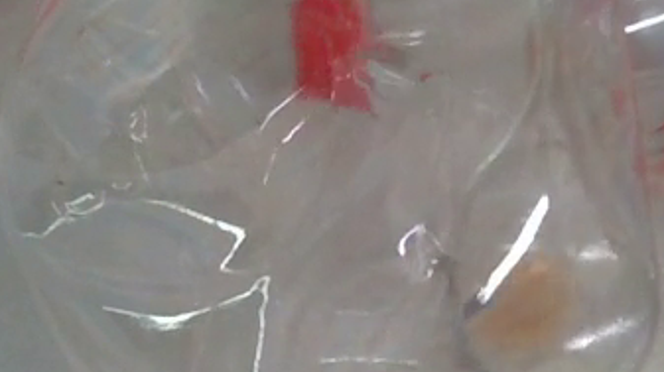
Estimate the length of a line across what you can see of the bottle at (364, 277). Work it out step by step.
Physical size: about 16.2 cm
Edge pixels: (38, 297), (650, 261)
Size in pixels = sqrt((650 - 38)^2 + (297 - 261)^2) = 613 px
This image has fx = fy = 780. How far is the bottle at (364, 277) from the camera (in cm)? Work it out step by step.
Depth = focal length * physical size / size in pixels = 780 * 16.2 / 613 = 20.6 cm
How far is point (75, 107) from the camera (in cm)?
20.8
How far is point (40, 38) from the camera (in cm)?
20.9
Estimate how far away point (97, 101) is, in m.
0.21
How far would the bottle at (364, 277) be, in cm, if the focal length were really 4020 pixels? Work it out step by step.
Depth = focal length * physical size / size in pixels = 4020 * 16.2 / 613 = 106.2 cm
